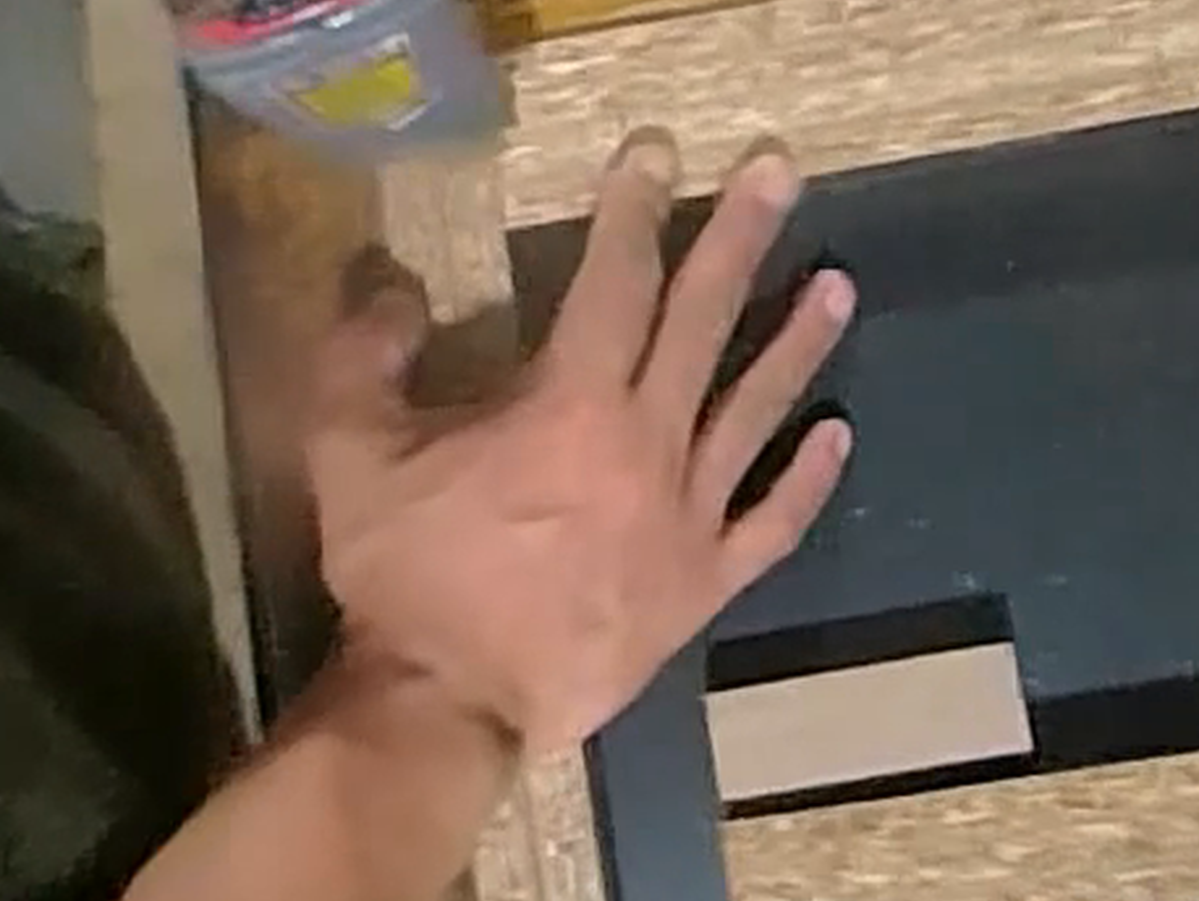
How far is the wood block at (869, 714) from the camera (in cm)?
41.4
